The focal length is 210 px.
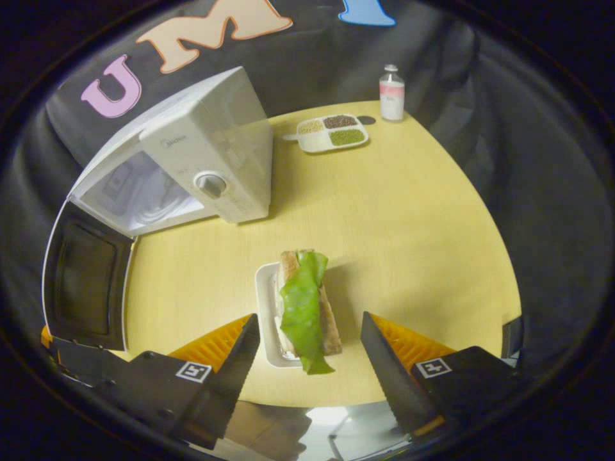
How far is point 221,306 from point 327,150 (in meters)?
0.408

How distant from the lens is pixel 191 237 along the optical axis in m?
0.385

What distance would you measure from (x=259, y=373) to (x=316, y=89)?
0.755 meters

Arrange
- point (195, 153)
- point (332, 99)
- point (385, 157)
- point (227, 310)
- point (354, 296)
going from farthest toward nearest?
point (332, 99)
point (385, 157)
point (227, 310)
point (354, 296)
point (195, 153)

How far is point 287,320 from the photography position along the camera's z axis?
14.8 centimetres

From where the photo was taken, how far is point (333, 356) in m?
0.228

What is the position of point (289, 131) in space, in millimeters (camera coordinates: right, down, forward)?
(-47, -299, 483)

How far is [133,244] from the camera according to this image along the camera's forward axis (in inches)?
15.93

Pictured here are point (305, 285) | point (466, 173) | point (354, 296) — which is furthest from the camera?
point (466, 173)

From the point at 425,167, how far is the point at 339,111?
317 millimetres

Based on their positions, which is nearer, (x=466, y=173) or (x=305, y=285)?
(x=305, y=285)

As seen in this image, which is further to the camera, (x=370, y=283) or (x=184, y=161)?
(x=370, y=283)

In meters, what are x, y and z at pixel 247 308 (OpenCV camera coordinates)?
(-0.094, 0.139, 0.290)

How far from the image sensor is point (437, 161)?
34.5cm

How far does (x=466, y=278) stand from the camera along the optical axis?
0.234 m

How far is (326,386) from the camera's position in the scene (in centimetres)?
20.6

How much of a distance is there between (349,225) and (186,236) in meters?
0.338

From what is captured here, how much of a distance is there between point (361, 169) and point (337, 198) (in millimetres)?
90

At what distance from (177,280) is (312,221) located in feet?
0.993

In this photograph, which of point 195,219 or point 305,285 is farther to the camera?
point 195,219

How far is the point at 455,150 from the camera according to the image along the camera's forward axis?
0.626 meters

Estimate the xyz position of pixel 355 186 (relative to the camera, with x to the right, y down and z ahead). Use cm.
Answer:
(8.7, -9.2, 35.7)

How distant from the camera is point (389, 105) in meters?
0.382
